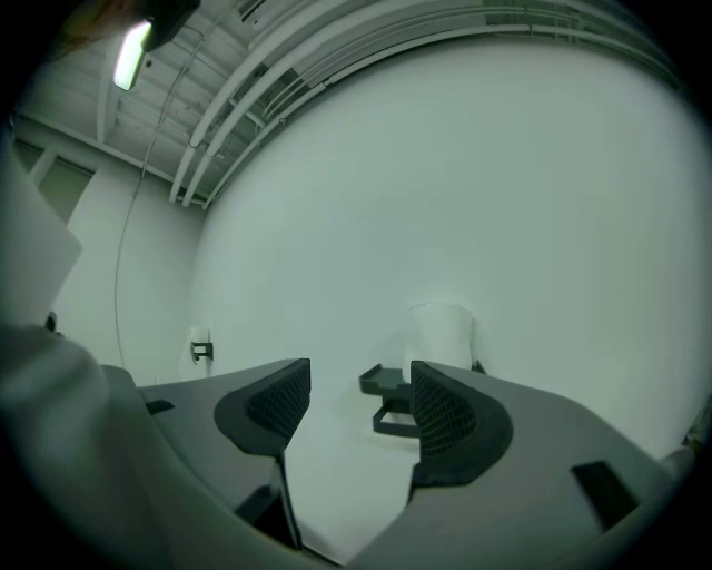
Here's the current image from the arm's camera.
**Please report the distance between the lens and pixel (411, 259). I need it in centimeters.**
31.8 cm.

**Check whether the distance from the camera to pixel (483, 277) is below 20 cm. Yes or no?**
No.

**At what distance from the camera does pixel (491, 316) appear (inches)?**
9.1 in.

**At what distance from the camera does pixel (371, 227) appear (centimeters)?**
37.7 cm.

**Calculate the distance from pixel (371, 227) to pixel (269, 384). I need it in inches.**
14.4 in.

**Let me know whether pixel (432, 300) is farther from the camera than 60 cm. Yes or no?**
No.

